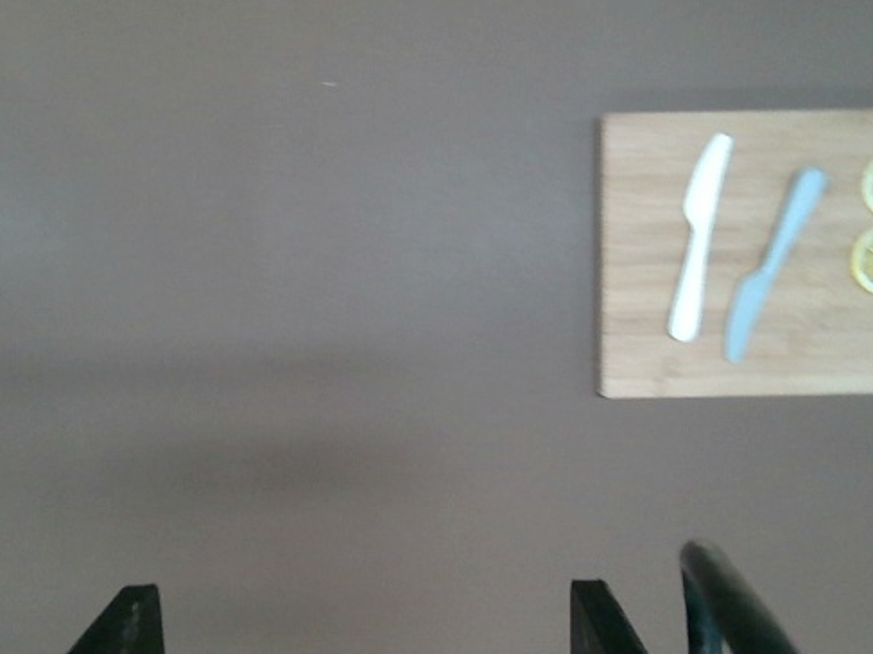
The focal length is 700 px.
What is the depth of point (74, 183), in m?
0.585
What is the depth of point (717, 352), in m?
0.590
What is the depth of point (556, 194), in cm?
58.7
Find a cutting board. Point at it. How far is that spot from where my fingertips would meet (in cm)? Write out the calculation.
Where the fingertips would meet: pixel (365, 592), depth ≈ 16.4 cm
Cutting board: pixel (827, 337), depth ≈ 58.9 cm
Ahead = object depth - fingertip depth = 58.9 - 16.4 = 42.5 cm
Right of the fingertips ≈ 36.7 cm
Down from the fingertips ≈ -6.1 cm
Total distance = √(ahead² + right² + down²) = √(42.5² + 36.7² + (-6.1)²) = 56.5 cm
